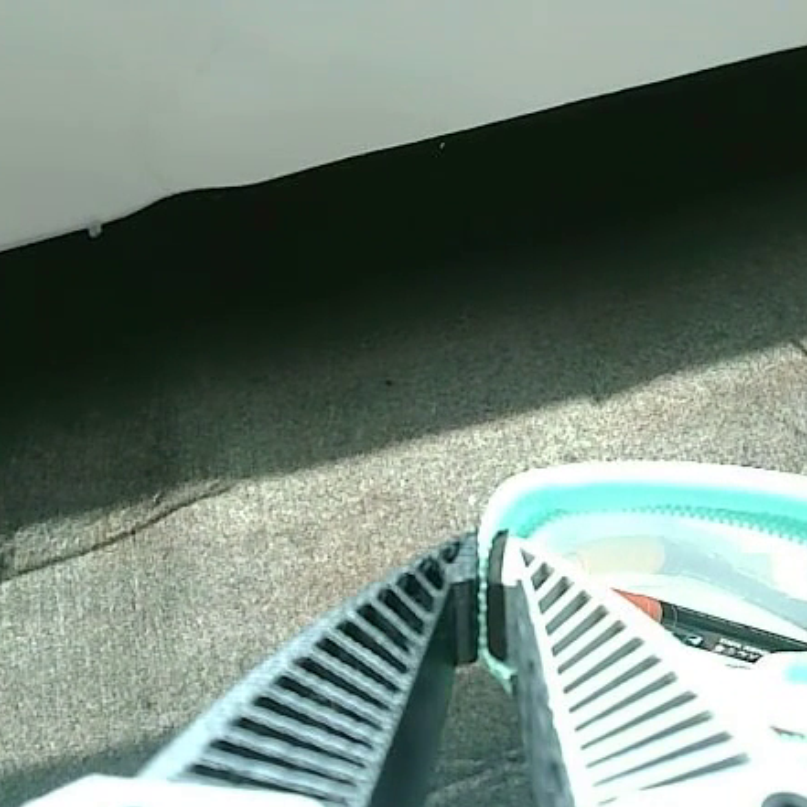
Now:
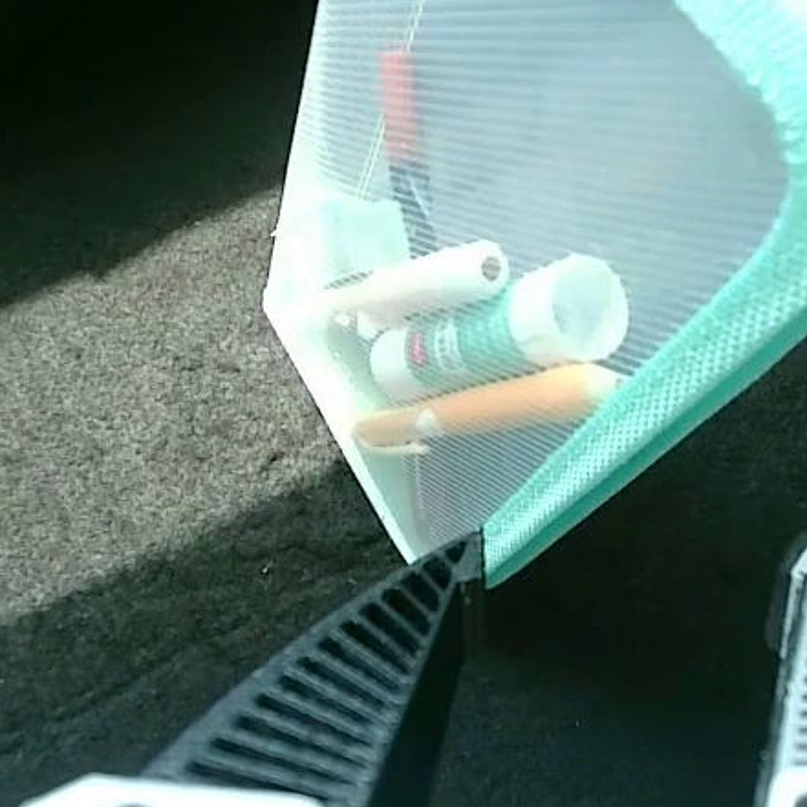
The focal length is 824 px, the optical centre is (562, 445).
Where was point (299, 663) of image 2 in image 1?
on the gripper
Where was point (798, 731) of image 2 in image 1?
on the gripper
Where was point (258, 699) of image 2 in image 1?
on the gripper
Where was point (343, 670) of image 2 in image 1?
on the gripper
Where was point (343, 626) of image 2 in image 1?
on the gripper
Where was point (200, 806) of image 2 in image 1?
on the gripper
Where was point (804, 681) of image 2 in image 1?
on the gripper
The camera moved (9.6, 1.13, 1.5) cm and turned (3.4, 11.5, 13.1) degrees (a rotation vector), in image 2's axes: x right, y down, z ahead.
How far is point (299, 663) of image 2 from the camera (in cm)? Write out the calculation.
In image 1: it moves with the camera, so can't triangulate
Estimated depth ≈ 9.8 cm
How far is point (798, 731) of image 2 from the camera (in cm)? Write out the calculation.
In image 1: it moves with the camera, so can't triangulate
Estimated depth ≈ 8.7 cm
